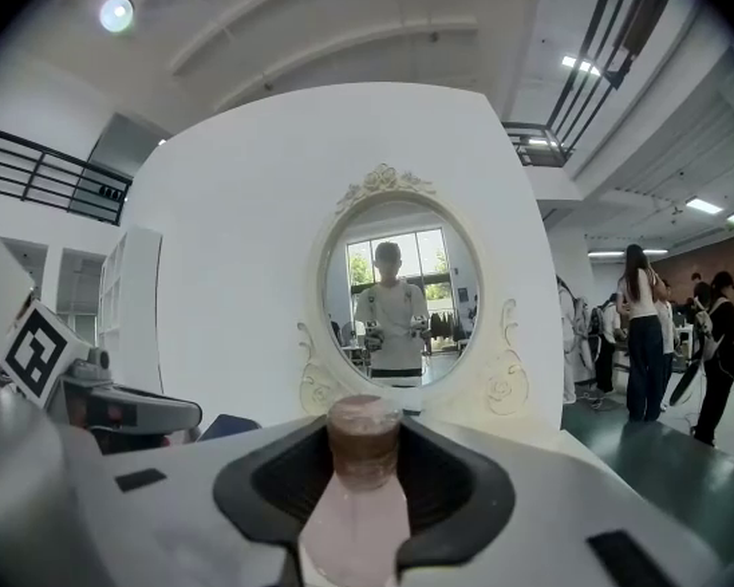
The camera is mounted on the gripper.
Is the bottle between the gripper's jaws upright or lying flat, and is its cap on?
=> Its brown cap is on, and it is held lengthwise between the jaws with the cap pointing away from the camera.
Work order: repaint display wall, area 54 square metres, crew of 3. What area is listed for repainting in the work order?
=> 54 square metres
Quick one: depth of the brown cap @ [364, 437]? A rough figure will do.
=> 0.07 meters
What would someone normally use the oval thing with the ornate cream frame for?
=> Looking at their reflection
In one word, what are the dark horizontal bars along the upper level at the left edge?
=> Railing
